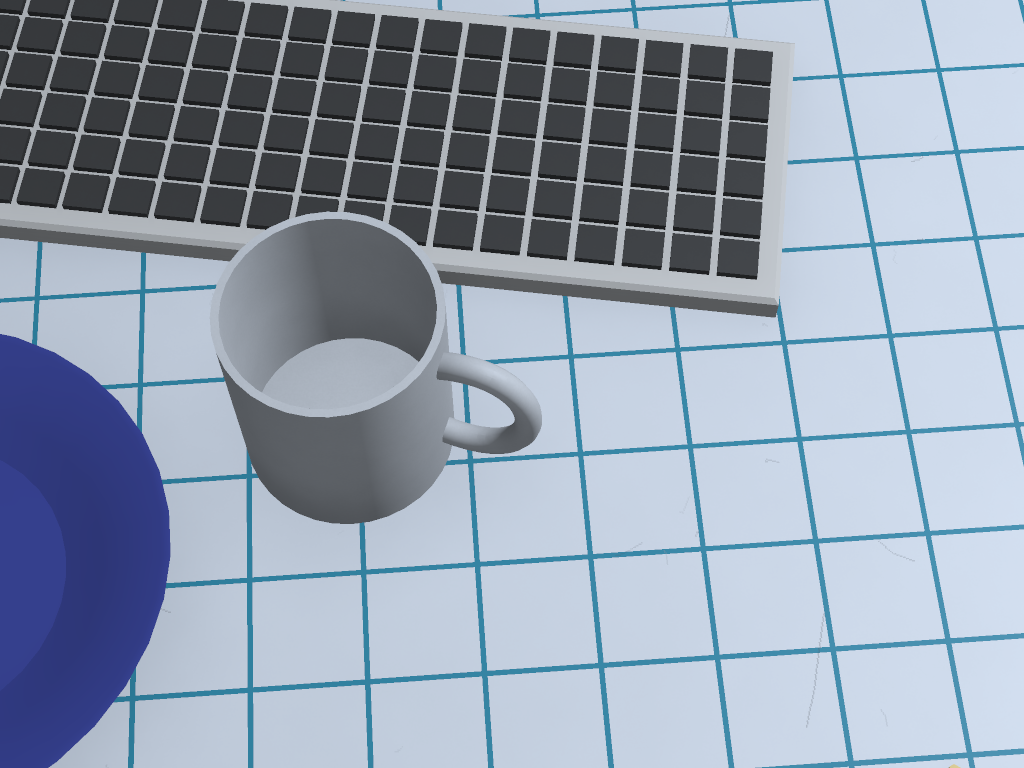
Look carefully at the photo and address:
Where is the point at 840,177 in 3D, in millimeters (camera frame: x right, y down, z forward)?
(138, -87, 756)

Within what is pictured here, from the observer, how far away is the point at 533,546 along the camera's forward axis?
68.1 cm

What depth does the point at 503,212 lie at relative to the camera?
0.731 metres

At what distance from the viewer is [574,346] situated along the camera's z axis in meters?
0.720

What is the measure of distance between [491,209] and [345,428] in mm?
154

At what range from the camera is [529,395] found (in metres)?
0.632

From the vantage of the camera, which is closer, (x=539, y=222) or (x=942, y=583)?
(x=942, y=583)

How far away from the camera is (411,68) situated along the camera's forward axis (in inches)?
30.12

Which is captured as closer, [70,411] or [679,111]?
[70,411]

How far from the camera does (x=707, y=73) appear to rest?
2.491ft

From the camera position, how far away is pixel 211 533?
0.684m

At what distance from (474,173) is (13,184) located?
188 mm

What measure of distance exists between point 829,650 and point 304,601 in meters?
0.195

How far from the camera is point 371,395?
2.315 ft

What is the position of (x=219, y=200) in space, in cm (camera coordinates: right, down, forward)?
(-11.9, -7.5, 73.2)

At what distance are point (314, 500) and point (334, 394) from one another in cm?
5.4

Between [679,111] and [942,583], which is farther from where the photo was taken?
[679,111]
